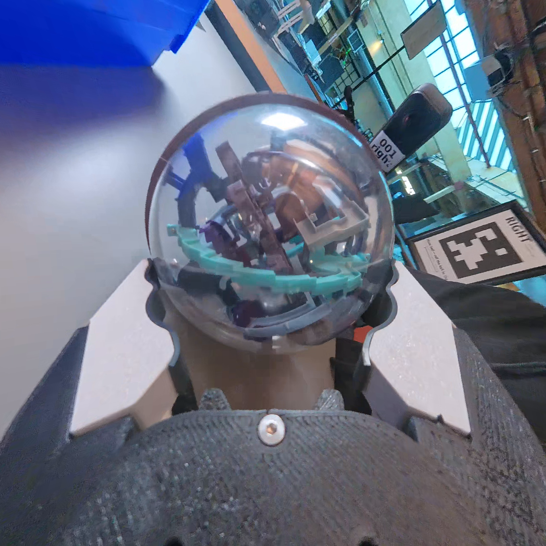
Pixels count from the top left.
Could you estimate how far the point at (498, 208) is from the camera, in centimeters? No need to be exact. About 71 centimeters.
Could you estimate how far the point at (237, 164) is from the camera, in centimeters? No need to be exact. About 12 centimeters.
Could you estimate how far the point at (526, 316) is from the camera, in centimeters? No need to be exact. About 30 centimeters.
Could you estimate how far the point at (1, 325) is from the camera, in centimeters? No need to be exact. About 11 centimeters.
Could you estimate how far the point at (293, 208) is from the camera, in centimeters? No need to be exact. About 12 centimeters.
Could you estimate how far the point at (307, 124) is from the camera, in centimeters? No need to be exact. About 12 centimeters.
